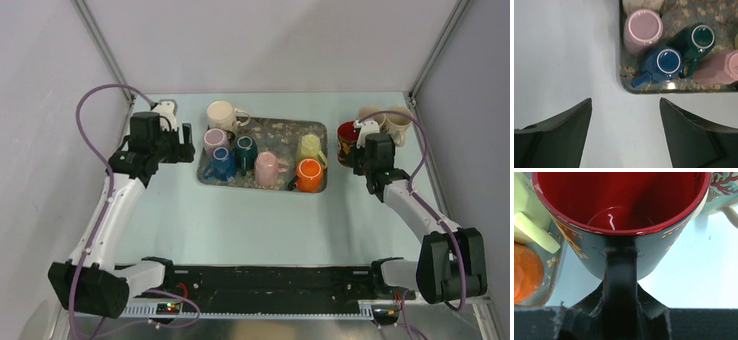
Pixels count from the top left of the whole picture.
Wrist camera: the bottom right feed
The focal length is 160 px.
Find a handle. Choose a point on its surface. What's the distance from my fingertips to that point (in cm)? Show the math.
Where the fingertips would meet: at (619, 280), depth ≈ 14.9 cm
Handle: at (619, 298), depth ≈ 8.1 cm
Forward = object depth - fingertip depth = 8.1 - 14.9 = -6.8 cm
Right of the fingertips ≈ 0.1 cm
Down from the fingertips ≈ 0.2 cm
Distance = √(forward² + right² + down²) = √((-6.8)² + 0.1² + 0.2²) = 6.8 cm
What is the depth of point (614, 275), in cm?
8.5
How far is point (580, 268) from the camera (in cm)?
24.9
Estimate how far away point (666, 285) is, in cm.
26.3
